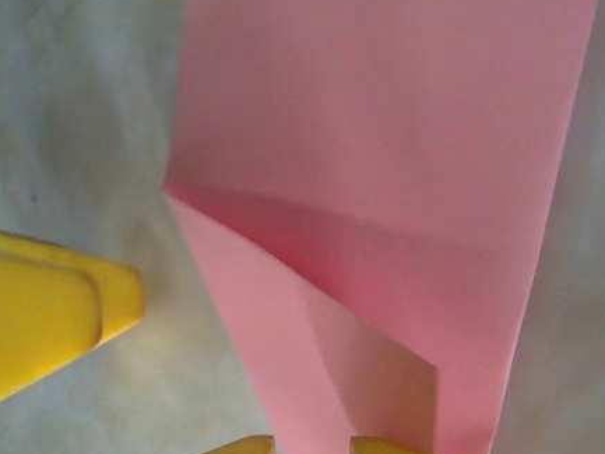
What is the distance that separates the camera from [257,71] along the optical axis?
0.444ft

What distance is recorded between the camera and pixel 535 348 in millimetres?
96

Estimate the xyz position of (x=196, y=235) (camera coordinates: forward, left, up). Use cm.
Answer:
(15.1, 2.9, -0.2)

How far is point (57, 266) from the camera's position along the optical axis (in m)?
0.104

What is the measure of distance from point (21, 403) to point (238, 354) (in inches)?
5.12

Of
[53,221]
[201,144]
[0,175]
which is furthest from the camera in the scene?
[0,175]

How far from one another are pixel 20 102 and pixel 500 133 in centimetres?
18.1

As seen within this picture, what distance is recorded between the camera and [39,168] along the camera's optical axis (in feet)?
0.661

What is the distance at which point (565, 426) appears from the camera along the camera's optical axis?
0.093 meters

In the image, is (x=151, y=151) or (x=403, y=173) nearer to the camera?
(x=403, y=173)

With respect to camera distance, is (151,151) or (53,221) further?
(53,221)

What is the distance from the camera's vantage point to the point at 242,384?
0.142 meters

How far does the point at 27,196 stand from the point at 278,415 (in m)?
0.136

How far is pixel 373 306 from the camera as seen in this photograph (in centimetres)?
11.7

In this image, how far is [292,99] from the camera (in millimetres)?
129

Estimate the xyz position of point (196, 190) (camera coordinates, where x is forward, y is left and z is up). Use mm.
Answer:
(150, 29, 10)

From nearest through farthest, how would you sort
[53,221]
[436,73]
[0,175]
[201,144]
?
[436,73], [201,144], [53,221], [0,175]

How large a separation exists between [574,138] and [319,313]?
0.210 feet

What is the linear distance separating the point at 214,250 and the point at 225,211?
0.011 metres

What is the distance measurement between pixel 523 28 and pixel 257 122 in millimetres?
64

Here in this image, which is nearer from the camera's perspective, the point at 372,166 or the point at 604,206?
the point at 604,206

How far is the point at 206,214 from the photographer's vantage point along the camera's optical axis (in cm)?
14.8

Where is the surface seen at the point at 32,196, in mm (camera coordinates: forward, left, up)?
(206, 100, 11)
